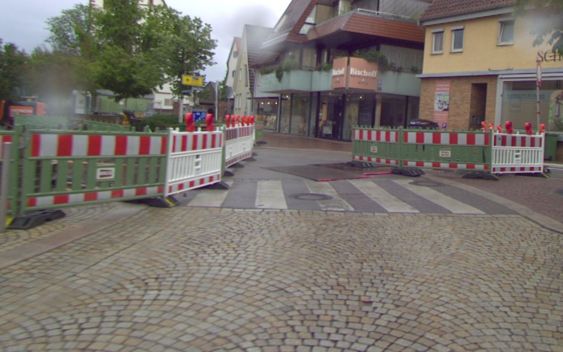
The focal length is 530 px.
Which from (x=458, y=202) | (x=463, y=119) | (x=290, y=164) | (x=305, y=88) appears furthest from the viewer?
(x=305, y=88)

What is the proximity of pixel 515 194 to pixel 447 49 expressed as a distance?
16.9 metres

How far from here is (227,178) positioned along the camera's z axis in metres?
11.5

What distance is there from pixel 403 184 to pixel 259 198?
136 inches

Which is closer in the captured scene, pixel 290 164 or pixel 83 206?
pixel 83 206

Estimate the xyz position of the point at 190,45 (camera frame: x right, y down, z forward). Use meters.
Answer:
(-5.19, -7.24, 30.21)

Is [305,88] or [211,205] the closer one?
[211,205]

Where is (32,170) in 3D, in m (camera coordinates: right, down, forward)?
(-3.04, -0.08, 6.76)

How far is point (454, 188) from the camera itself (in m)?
10.2

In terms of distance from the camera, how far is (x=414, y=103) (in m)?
32.0

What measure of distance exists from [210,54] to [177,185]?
918 inches

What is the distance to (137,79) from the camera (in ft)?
99.9

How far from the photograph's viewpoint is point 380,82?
94.4 feet

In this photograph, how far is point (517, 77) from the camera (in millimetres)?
21210

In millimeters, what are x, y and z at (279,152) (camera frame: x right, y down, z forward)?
(-41, -849, 19777)

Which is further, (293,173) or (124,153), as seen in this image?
(293,173)

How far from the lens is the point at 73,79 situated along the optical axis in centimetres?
3774

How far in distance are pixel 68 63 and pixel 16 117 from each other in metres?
26.3

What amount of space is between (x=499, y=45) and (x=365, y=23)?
8.09m

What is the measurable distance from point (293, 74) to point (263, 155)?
15.7 meters

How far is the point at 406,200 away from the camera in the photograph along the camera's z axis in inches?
339

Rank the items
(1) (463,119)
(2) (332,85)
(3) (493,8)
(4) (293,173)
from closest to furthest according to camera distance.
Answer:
(4) (293,173) < (3) (493,8) < (1) (463,119) < (2) (332,85)

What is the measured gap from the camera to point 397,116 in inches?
1373
